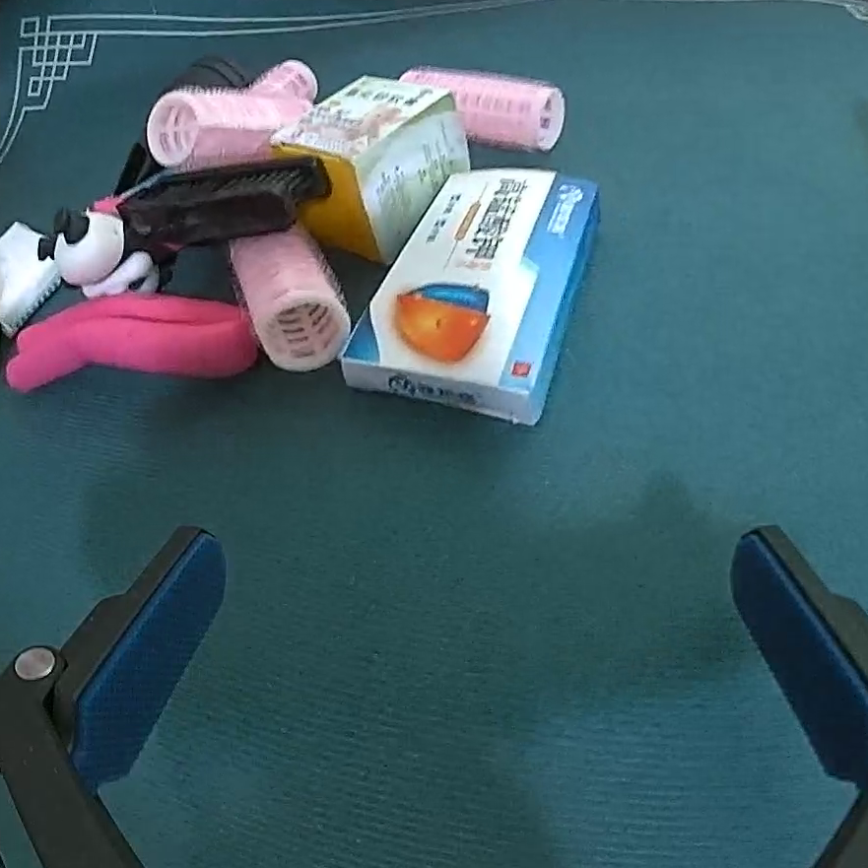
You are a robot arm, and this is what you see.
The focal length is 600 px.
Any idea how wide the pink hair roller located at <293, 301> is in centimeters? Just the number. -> 2.7
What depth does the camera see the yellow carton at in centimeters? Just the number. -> 18.3
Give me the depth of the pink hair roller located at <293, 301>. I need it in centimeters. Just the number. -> 16.5
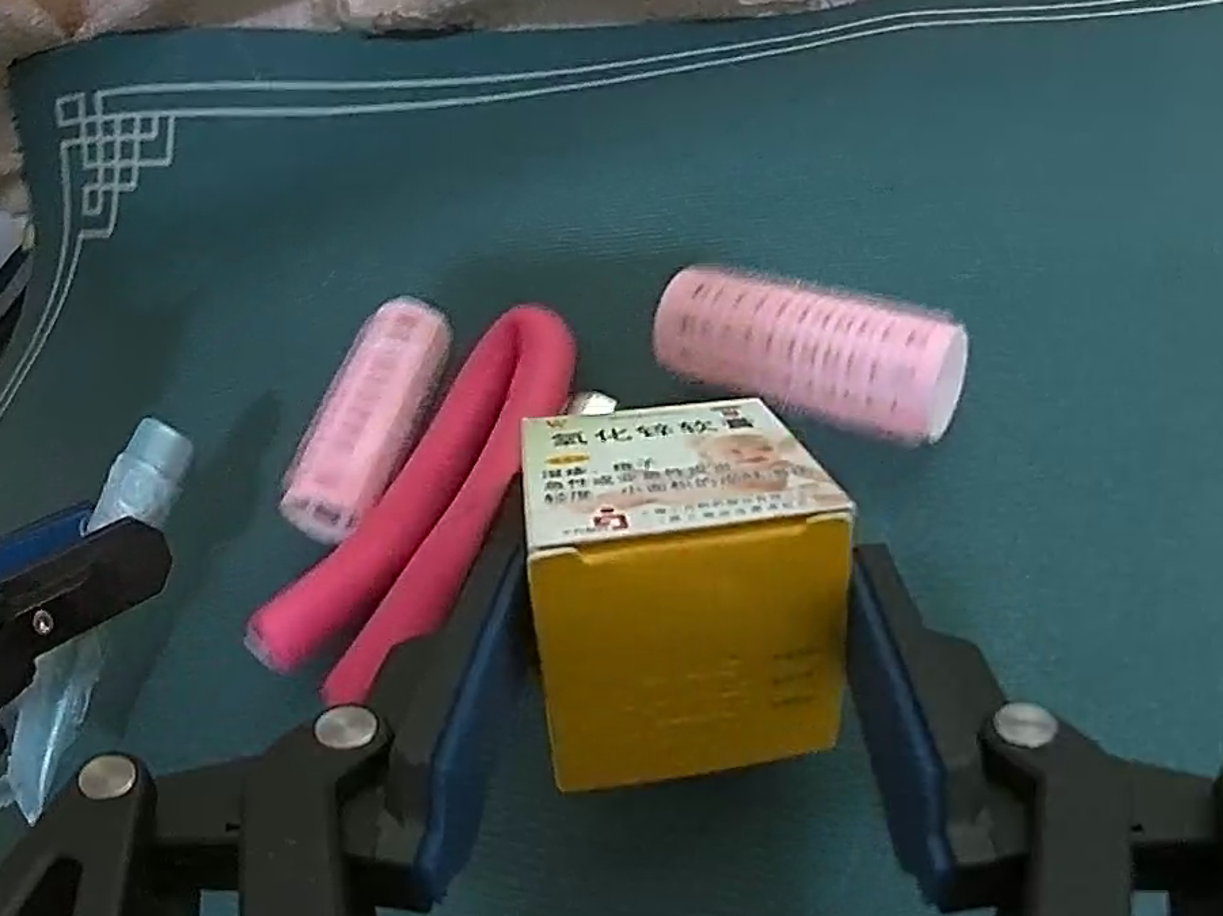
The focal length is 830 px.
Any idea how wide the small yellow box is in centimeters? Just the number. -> 4.1
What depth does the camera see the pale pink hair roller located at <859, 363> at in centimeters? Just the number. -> 17.2
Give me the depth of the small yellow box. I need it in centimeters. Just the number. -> 10.1
